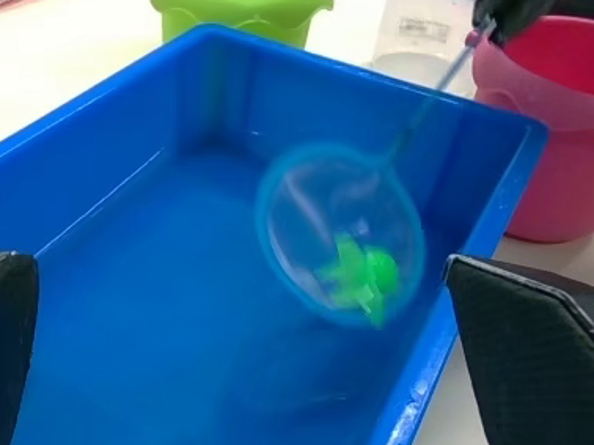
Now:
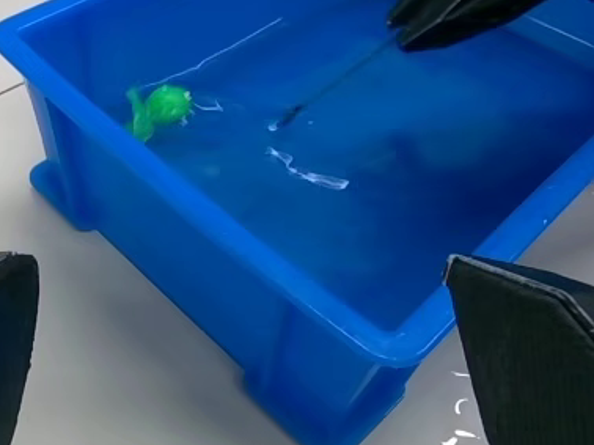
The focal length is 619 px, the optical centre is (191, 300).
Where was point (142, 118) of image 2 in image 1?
out of view
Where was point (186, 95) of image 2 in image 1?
out of view
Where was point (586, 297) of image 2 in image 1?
on the gripper
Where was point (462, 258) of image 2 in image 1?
on the gripper
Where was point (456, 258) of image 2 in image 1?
on the gripper
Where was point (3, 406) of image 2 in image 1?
on the gripper
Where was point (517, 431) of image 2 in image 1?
on the gripper
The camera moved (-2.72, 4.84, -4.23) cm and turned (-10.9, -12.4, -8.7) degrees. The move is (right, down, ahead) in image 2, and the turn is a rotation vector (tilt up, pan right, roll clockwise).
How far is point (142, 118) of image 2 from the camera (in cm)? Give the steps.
Match in image 1: out of view, so can't triangulate
Depth ≈ 28.0 cm
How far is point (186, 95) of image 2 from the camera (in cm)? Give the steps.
Match in image 1: out of view, so can't triangulate
Depth ≈ 28.3 cm
